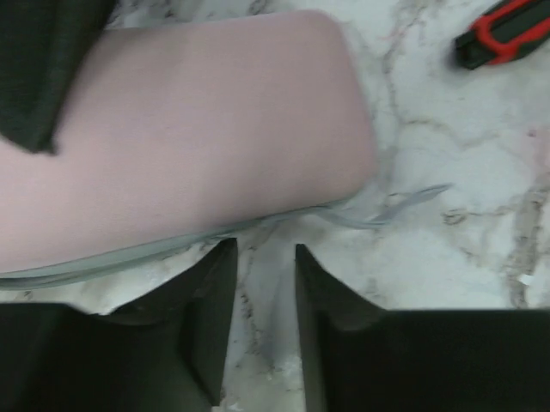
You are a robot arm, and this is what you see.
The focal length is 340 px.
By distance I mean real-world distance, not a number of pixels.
how far apart the spot at pixel (x=105, y=195) and the spot at pixel (x=409, y=259)
Approximately 14.5 centimeters.
Can you tell me which is farther away, the spot at pixel (x=409, y=259) or the spot at pixel (x=101, y=58)?
The spot at pixel (x=409, y=259).
For this image, determine the depth of the spot at pixel (x=328, y=303).
Approximately 8.1 centimeters.
I'm checking: the spot at pixel (x=23, y=48) further than 20 centimeters from the camera? Reply YES or NO.
NO.
Tell me how far into the scene the spot at pixel (x=287, y=68) sits, measured from the camera.
Approximately 11.4 centimeters.
Depth estimate for the spot at pixel (x=326, y=130), please.
Approximately 11.7 centimeters.
